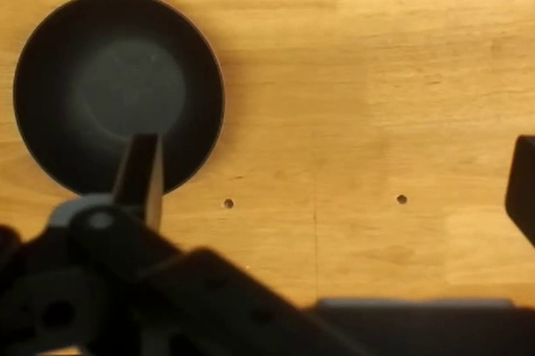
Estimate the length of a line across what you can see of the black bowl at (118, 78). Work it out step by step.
Real size ≈ 18.1 cm
Edges: (13, 94), (223, 89)
Size in the image = √((223 - 13)² + (94 - 89)²) = 210 px
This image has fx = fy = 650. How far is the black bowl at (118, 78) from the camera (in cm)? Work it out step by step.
Distance = focal length × real size / size in the image = 650 × 18.1 / 210 = 56.0 cm
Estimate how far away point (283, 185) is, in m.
0.603
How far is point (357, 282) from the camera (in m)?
0.614
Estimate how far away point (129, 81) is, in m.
0.596
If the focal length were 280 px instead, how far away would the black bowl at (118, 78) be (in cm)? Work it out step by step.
Distance = focal length × real size / size in the image = 280 × 18.1 / 210 = 24.1 cm
